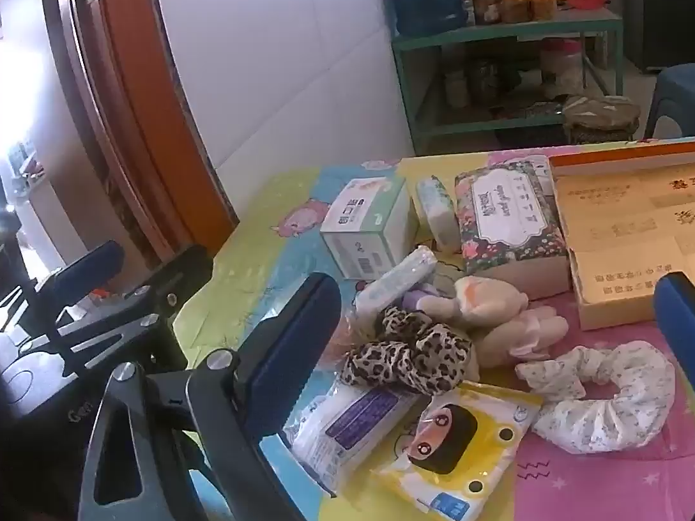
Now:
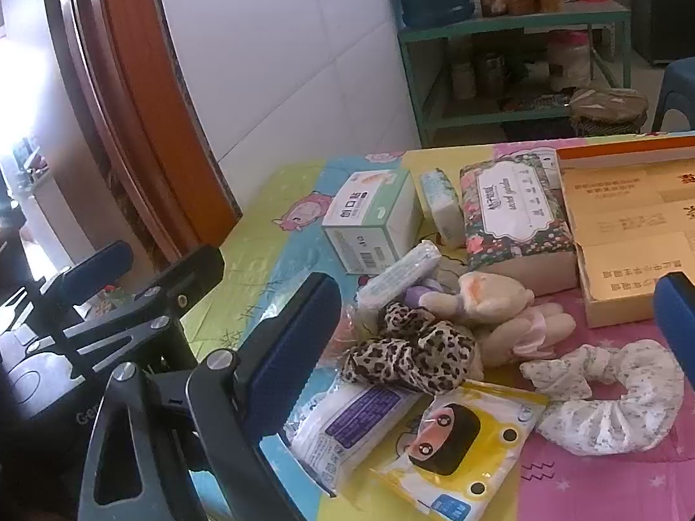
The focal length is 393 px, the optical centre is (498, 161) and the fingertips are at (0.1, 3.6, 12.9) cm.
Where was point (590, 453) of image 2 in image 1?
[585, 451]
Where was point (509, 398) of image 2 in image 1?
[505, 398]
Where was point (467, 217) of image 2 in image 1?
[462, 223]
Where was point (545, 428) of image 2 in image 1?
[540, 428]
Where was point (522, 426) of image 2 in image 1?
[518, 426]
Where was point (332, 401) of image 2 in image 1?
[332, 403]
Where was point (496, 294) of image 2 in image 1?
[491, 298]
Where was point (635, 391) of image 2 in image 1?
[627, 390]
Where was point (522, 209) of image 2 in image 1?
[516, 215]
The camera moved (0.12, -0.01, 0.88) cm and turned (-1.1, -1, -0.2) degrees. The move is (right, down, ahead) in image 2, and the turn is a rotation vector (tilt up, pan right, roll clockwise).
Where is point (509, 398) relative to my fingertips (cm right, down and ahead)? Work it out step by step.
In image 1: (505, 398)
Lens distortion: too large to triangulate
Depth ≈ 22.8 cm
Right of the camera ≈ 0.7 cm
Down from the camera ≈ 15.8 cm
From the fingertips = (right, down, depth) - fingertips = (0.7, 15.8, 22.8) - (0.1, 3.6, 12.9) = (0.6, 12.2, 9.9) cm
Would closing now pinch that exact spot? no
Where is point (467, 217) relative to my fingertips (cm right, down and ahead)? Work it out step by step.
In image 1: (462, 223)
Lens distortion: small
Without the rotation = (462, 223) rotated by (1.1, 1, 0.2) degrees = (469, 215)
Shift in x = 469 - 467 = 2 px, too small to triangulate
Depth ≈ 34.3 cm
Right of the camera = (x - centre x) · depth / focal length = (467 - 498) · 34.3 / 393 = -2.7 cm
Down from the camera = (y - centre y) · depth / focal length = (217 - 161) · 34.3 / 393 = 4.9 cm
From the fingertips = (right, down, depth) - fingertips = (-2.7, 4.9, 34.3) - (0.1, 3.6, 12.9) = (-2.8, 1.3, 21.4) cm
Would closing now pinch that exact spot? no
